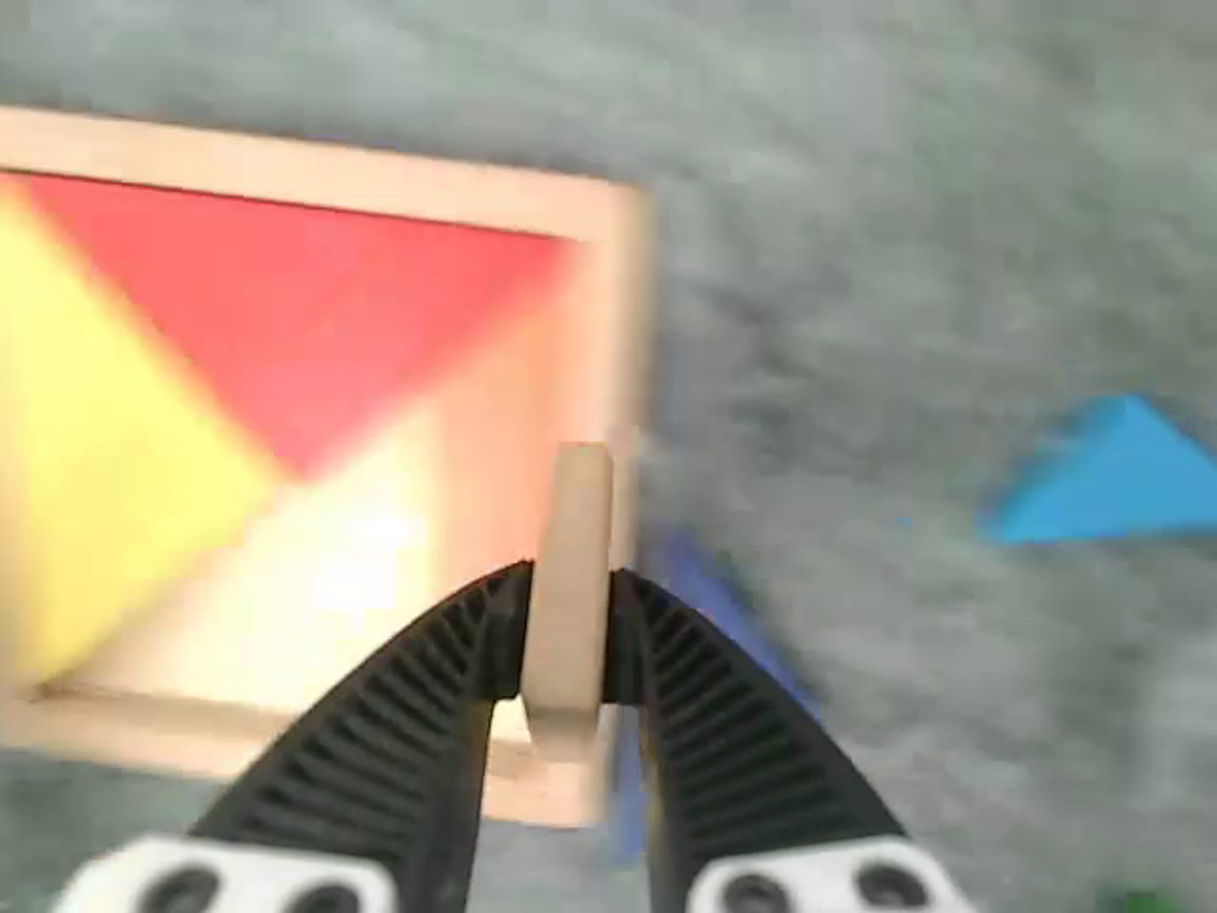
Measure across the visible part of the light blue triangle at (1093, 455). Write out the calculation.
Physical span ≈ 2.5 cm
Edges: (1091, 403), (1098, 539)
Apparent span = √((1098 − 1091)² + (539 − 403)²) = 136 px
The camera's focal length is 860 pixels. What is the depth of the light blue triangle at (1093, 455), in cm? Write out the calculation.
Depth = focal length × physical span / apparent span = 860 × 2.5 / 136 = 15.8 cm
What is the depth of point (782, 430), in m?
0.159
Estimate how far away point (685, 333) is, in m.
0.156
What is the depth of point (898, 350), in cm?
15.5
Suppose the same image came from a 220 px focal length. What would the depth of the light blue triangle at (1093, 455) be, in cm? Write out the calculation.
Depth = focal length × physical span / apparent span = 220 × 2.5 / 136 = 4.0 cm
